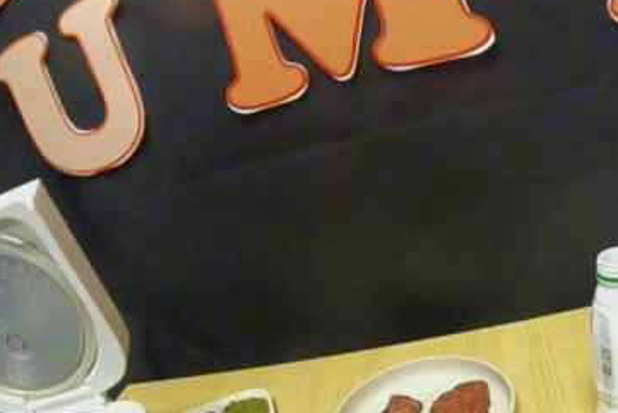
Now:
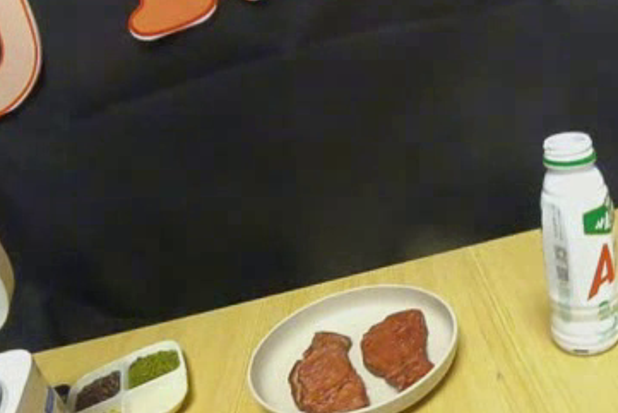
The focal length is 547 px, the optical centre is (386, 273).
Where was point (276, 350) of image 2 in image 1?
[356, 409]
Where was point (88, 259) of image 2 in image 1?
[187, 305]
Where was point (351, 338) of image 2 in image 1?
[422, 403]
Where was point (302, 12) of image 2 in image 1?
[387, 93]
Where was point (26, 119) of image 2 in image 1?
[132, 174]
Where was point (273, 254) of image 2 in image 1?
[359, 312]
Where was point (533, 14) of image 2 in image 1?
[606, 96]
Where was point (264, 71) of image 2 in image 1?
[354, 147]
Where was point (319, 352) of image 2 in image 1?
out of view
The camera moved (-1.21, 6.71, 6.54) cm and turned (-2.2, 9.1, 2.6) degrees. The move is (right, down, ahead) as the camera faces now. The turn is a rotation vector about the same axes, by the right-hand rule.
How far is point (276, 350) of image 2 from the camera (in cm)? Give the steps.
In image 1: (356, 409)
Lens distortion: too large to triangulate
Estimated depth ≈ 55.0 cm
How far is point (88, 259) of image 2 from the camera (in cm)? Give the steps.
In image 1: (187, 305)
Lens distortion: too large to triangulate
Estimated depth ≈ 71.3 cm
